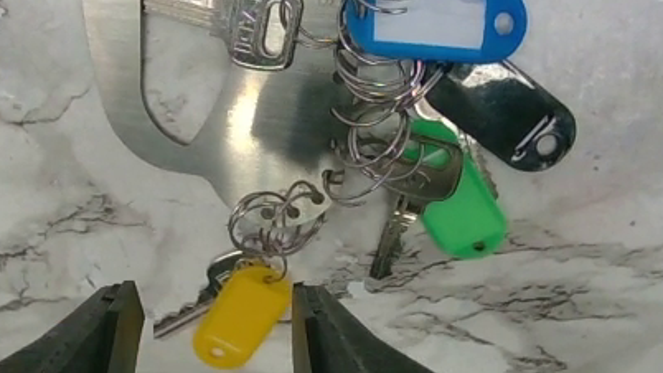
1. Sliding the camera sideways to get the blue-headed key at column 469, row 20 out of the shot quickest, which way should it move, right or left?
Left
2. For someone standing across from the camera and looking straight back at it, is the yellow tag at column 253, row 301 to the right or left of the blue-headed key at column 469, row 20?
Right
